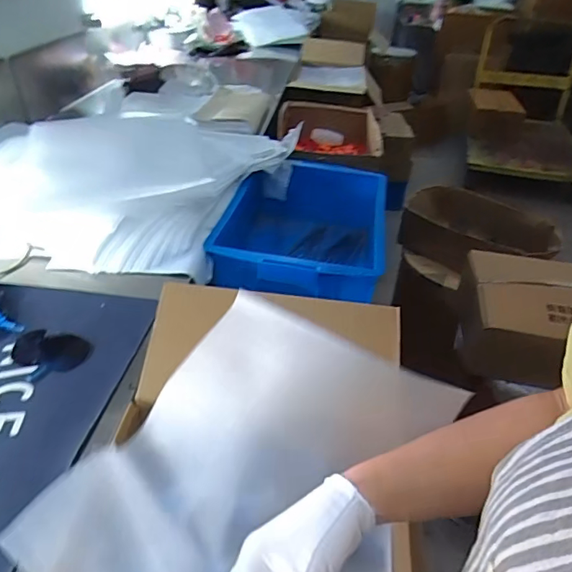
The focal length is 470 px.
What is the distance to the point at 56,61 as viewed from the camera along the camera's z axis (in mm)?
1374

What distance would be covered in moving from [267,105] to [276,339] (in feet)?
3.966

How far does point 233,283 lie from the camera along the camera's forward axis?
2.587ft

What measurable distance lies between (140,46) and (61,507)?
1737 millimetres

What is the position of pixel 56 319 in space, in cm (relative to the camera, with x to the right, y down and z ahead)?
(-30.7, 4.4, 63.1)

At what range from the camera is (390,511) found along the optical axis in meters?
0.370

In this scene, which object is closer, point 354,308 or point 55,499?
point 55,499

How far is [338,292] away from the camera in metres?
0.790

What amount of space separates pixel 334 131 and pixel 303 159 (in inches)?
18.96

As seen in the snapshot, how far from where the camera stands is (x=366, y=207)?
3.596 ft

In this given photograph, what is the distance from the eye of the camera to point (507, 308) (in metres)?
1.006

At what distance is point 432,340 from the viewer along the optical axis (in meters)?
1.354

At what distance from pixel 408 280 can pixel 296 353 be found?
108.1 centimetres

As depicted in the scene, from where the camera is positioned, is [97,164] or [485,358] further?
[485,358]

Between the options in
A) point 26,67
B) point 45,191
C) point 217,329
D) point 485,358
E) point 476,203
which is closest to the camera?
point 217,329

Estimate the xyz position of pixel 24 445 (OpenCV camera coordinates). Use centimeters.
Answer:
(-26.8, 16.3, 48.3)

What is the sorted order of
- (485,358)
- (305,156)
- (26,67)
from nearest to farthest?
(485,358) → (305,156) → (26,67)

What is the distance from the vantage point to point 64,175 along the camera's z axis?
0.812 m

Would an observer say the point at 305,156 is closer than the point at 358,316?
No

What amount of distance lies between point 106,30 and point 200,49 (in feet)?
1.840

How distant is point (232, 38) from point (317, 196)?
1.538 metres

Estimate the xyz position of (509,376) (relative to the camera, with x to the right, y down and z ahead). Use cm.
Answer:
(47.8, 19.5, 100.8)

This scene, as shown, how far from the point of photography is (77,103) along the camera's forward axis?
58.63 inches
